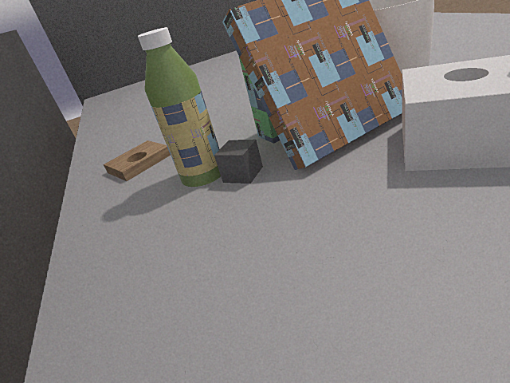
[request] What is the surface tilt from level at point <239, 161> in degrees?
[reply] 90
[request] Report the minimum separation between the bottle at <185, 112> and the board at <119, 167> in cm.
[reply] 6.7
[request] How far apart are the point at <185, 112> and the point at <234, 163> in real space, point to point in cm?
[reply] 7.3
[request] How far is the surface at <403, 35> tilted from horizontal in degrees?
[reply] 89
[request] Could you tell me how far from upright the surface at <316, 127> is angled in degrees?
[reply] 28
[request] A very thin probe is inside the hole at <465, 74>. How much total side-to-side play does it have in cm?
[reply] 3.6
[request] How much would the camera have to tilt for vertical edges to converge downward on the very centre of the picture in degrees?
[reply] 58
